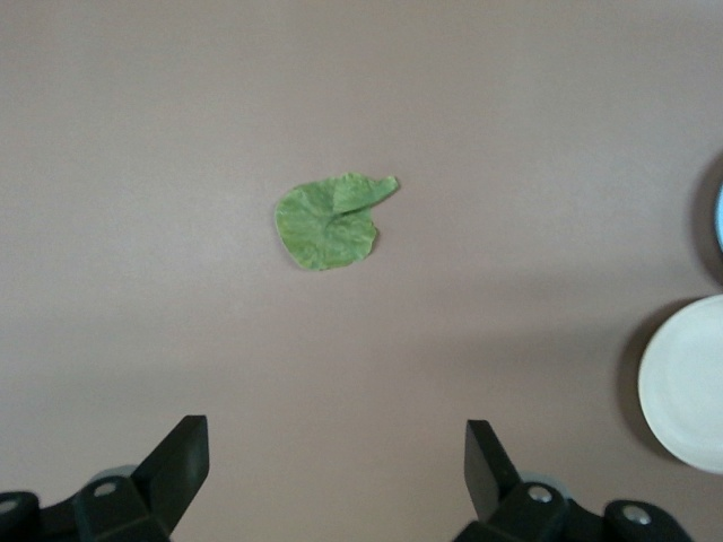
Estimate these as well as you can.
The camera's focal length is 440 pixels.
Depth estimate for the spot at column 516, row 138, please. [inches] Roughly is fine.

19

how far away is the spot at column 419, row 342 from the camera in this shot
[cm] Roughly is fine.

51

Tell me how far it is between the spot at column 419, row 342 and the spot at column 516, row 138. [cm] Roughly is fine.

26

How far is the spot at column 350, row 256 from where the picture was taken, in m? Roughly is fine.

0.51

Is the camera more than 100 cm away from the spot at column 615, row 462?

no

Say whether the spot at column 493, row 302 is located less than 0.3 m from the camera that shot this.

no

